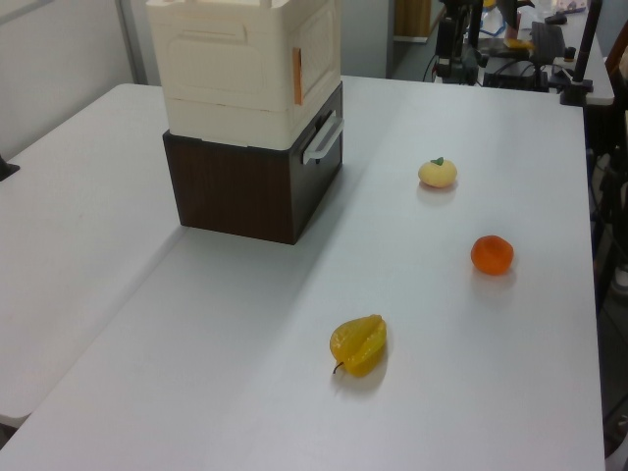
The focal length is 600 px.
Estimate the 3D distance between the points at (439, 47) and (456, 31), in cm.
5.1
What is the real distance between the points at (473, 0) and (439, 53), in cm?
9.5
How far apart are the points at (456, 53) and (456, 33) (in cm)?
9.1
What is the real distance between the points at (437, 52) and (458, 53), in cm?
12.7
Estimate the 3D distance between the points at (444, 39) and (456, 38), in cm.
3.5
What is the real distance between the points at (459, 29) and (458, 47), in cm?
9.6
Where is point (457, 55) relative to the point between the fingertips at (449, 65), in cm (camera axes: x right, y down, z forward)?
2.1, -2.6, 2.8
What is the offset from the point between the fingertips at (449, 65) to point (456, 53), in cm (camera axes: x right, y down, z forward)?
1.8, -2.9, 2.7
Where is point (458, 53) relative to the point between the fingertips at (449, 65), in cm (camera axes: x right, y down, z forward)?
2.2, -2.8, 2.5
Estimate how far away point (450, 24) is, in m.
0.942
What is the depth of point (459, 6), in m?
0.952
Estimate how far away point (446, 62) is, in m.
0.994
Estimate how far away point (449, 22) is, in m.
0.942
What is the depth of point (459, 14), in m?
0.966
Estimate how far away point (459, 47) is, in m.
1.072
